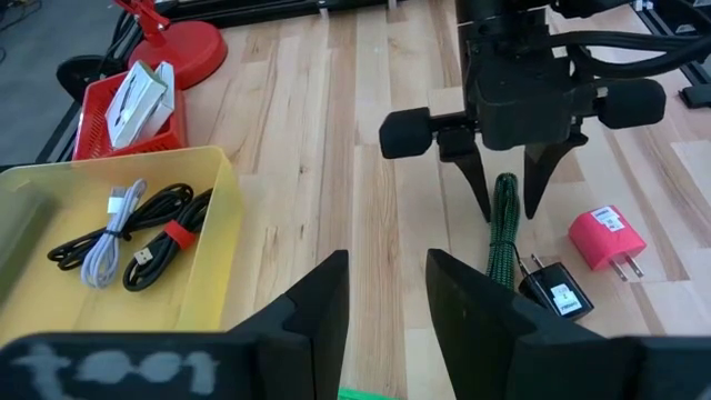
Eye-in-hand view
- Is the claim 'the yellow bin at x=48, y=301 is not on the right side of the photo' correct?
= yes
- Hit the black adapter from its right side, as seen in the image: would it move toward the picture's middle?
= yes
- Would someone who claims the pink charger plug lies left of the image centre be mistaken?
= yes
